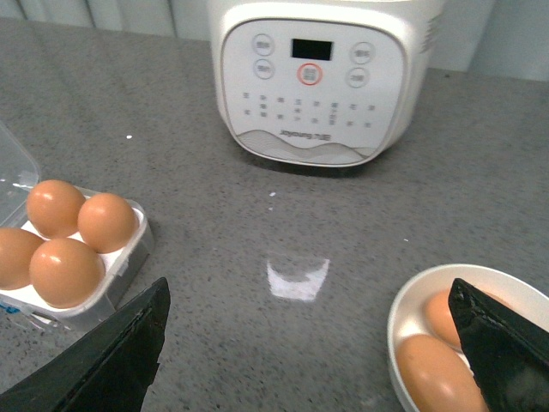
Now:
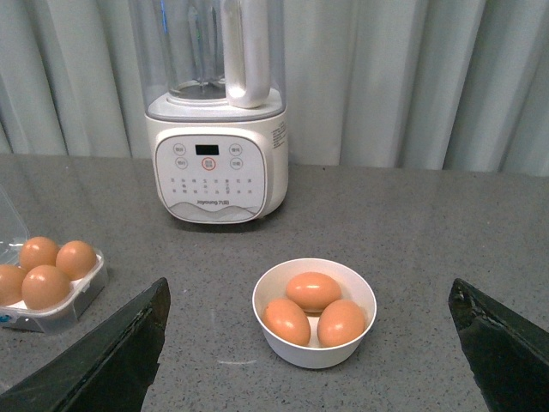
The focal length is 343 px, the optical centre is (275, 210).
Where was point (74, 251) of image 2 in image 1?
[103, 210]
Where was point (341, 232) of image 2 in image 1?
[487, 193]
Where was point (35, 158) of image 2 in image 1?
[54, 29]
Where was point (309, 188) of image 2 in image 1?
[429, 108]
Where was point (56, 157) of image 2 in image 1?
[79, 29]
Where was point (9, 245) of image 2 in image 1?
[14, 185]
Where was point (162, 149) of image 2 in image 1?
[234, 42]
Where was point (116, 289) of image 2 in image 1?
[165, 260]
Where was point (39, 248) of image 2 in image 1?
[52, 198]
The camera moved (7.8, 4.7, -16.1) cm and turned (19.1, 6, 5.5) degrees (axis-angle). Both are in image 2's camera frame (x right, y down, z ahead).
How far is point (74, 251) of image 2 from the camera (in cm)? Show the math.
Match in image 1: (103, 210)
Lens distortion: small
Corrected for the turn = (103, 210) rotated by (-19.1, -6, -5.5) degrees = (48, 354)
Shift in y = 354 − 251 = 103 px
Pixels from centre = 354 − 210 = 144 px
Depth = (focal length × move down − pixels from centre × move ahead) / shift = (343 × 4.7 − 144 × (-16.1)) / 103 = (1612.1 − (-2318.4)) / 103 = 3930.5 / 103 = 38.2 cm
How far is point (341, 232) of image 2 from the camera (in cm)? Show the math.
Match in image 1: (487, 193)
Lens distortion: small
Corrected for the turn = (487, 193) rotated by (-19.1, -6, -5.5) degrees = (448, 289)
Shift in x = 448 − 341 = 107 px
Pixels from centre = 448 − 275 = 173 px
Depth = (focal length × move right − pixels from centre × move ahead) / shift = (343 × 7.8 − 173 × (-16.1)) / 107 = (2675.4 − (-2785.3)) / 107 = 5460.7 / 107 = 51.0 cm
